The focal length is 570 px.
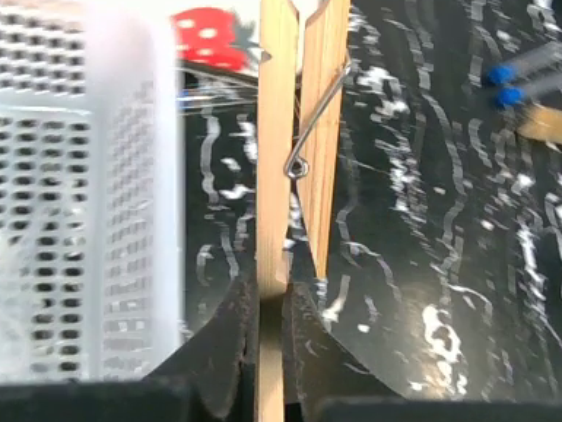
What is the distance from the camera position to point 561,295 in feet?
1.51

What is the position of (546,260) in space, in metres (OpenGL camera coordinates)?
(0.218, -0.041, -0.463)

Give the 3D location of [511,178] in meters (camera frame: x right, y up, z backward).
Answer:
(0.191, 0.026, -0.469)

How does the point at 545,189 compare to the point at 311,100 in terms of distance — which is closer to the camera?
the point at 311,100

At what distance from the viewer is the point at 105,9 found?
0.30 metres

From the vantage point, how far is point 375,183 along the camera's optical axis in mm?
432

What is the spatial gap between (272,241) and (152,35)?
20.4 cm

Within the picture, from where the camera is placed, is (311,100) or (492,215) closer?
(311,100)

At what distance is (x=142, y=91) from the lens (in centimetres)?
30.9

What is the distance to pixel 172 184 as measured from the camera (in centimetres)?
28.1

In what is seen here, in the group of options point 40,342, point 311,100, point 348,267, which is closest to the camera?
point 311,100

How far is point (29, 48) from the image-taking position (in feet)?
1.07

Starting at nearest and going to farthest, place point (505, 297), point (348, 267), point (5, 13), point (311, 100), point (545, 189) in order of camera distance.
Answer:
1. point (311, 100)
2. point (5, 13)
3. point (348, 267)
4. point (505, 297)
5. point (545, 189)

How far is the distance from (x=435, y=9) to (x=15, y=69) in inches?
13.16

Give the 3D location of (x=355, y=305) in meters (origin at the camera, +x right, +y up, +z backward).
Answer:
(0.053, -0.068, -0.408)

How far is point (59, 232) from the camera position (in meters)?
0.36

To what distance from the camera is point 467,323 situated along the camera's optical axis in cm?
43.1

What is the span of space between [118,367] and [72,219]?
0.341 ft

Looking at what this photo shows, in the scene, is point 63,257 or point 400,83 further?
point 400,83

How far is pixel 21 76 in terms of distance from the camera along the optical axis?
1.130 ft

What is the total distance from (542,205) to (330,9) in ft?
1.40

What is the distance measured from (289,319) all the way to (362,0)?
15.76 inches

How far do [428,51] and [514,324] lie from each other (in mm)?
231
